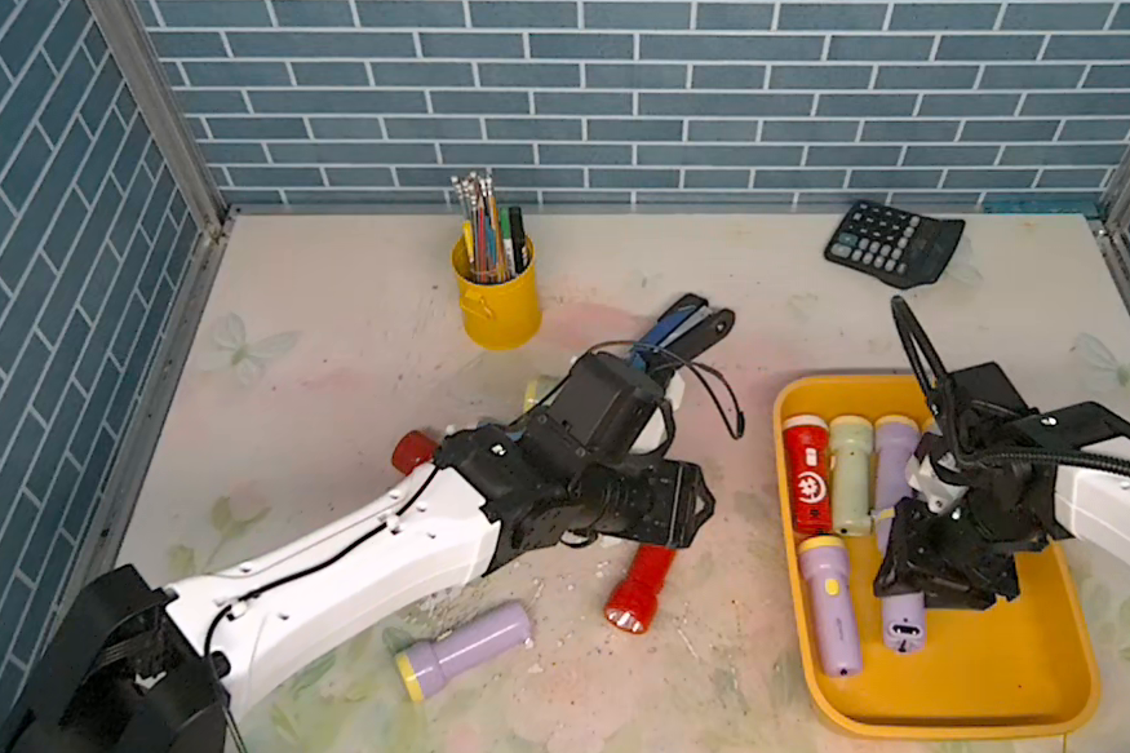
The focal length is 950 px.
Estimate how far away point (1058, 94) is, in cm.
115.1
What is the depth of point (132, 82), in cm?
109.7
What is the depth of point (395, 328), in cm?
112.5
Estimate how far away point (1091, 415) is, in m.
0.65
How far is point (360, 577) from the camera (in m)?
0.50
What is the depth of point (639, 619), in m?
0.87
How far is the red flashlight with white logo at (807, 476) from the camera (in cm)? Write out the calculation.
Edges: (807, 417), (807, 535)
Physical size ~ 12.3 cm
Size in the image = 535 - 417 = 118 px
Distance from the camera = focal length * physical size / size in the image = 950 * 12.3 / 118 = 99.0 cm
